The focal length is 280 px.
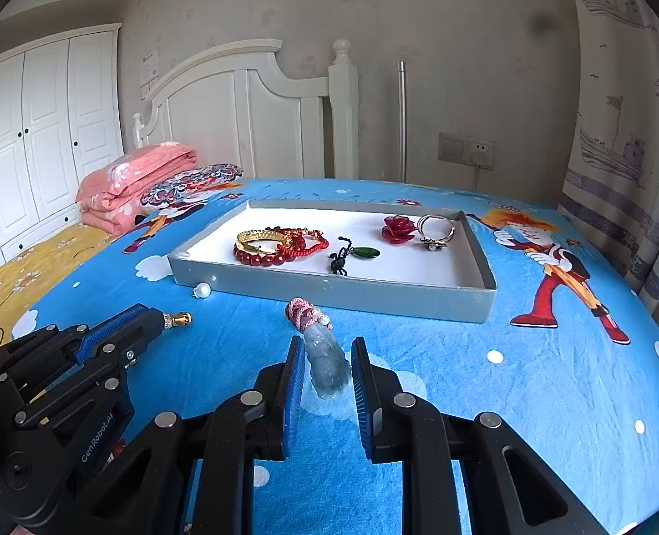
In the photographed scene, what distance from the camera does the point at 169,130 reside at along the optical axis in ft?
4.115

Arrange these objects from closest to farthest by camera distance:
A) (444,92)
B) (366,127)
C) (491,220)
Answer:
(491,220)
(444,92)
(366,127)

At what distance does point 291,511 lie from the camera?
0.094 metres

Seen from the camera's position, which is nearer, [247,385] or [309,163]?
[247,385]

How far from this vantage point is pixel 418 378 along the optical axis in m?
0.161

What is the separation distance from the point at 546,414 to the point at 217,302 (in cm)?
27.3

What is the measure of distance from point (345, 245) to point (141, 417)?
0.256m

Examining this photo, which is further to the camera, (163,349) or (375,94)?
(375,94)

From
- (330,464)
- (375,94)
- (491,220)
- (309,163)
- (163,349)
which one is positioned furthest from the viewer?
(309,163)

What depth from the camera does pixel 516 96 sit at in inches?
22.42

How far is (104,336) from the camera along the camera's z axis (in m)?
0.116

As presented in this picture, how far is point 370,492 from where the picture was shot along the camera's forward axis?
10.2 centimetres

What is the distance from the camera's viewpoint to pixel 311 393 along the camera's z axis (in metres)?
0.156

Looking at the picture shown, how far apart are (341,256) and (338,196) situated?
0.241m

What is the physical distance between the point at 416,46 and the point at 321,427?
961mm

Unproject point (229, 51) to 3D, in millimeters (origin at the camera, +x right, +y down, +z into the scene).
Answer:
(-404, -891, 842)

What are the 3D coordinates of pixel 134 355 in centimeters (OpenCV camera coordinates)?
(-10.7, 4.7, 12.1)

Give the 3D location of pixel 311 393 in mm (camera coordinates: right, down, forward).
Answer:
(-11, 75, 156)

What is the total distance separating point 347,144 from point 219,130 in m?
0.647

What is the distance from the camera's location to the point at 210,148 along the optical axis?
1163 mm

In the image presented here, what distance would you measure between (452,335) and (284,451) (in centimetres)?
16.6

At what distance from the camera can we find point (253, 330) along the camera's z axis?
207mm

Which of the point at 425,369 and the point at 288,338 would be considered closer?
the point at 425,369
